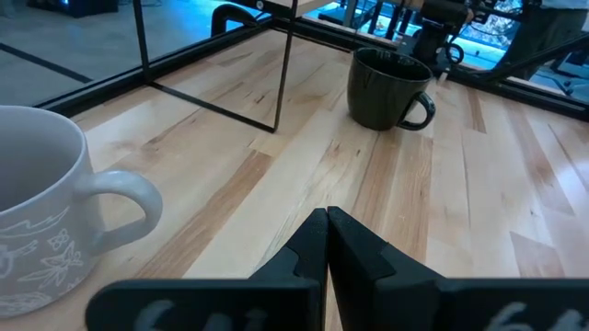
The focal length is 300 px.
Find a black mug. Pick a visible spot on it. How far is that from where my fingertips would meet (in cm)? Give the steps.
Where the fingertips would meet: pixel (325, 220), depth ≈ 11.0 cm
Black mug: pixel (386, 87), depth ≈ 37.6 cm
Forward = object depth - fingertip depth = 37.6 - 11.0 = 26.6 cm
Right of the fingertips ≈ 10.3 cm
Down from the fingertips ≈ -12.1 cm
Straight-line distance = √(forward² + right² + down²) = √(26.6² + 10.3² + (-12.1)²) = 31.0 cm
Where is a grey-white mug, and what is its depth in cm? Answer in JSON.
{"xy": [46, 211], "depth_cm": 14.7}
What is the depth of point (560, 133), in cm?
55.0
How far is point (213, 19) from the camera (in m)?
0.648
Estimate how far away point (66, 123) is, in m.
0.185
